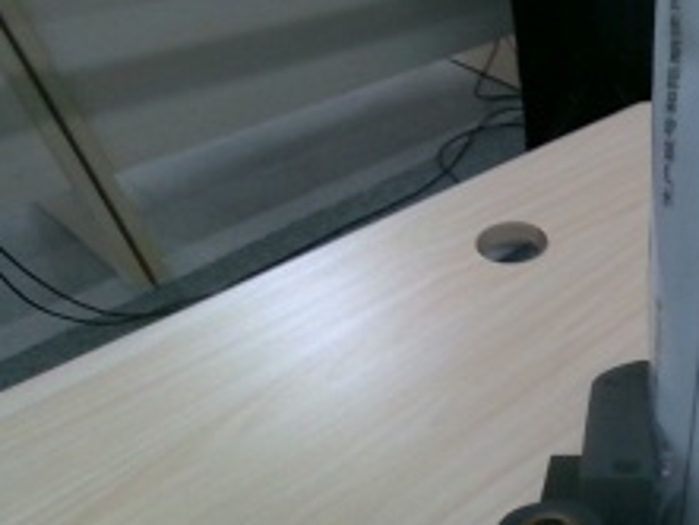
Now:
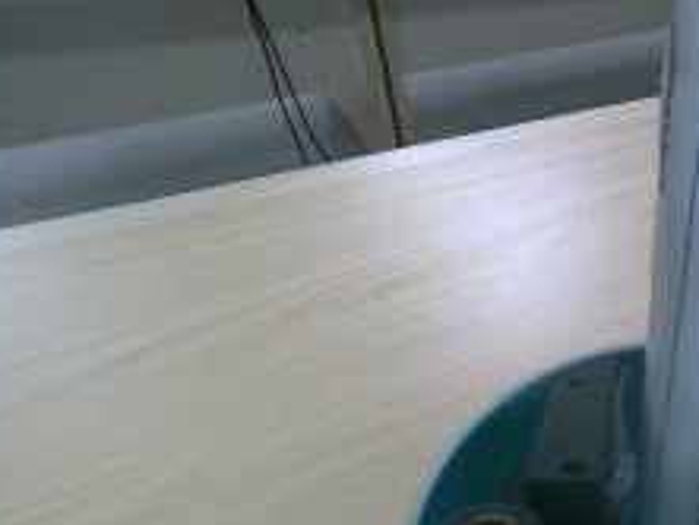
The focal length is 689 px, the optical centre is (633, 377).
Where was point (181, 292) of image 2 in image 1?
out of view
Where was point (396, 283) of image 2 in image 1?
[91, 513]
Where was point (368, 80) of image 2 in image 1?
[72, 187]
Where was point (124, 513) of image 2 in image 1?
out of view
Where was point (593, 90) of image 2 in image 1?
[337, 143]
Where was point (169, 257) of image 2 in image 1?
out of view
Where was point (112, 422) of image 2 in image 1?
out of view
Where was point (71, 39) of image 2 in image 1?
out of view
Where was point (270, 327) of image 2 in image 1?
out of view
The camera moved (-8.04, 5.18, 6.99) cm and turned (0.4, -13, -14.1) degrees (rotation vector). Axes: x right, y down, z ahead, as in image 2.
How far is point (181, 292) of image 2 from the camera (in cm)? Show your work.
Same point in image 1: out of view, so can't triangulate
Depth by eye ≈ 27.9 cm
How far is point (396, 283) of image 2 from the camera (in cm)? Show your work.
Same point in image 1: (91, 513)
Lens distortion: small
Corrected for the turn = (91, 513) rotated by (-0.4, 13, 14.1) degrees = (293, 399)
Shift in y = 399 - 283 = 116 px
Pixels from centre = 399 - 377 = 22 px
Depth = (focal length × move down - pixels from centre × move ahead) / shift = (689 × 5.18 - 22 × 6.99) / 116 = (3569.02 - 153.78) / 116 = 3415.24 / 116 = 29.4 cm
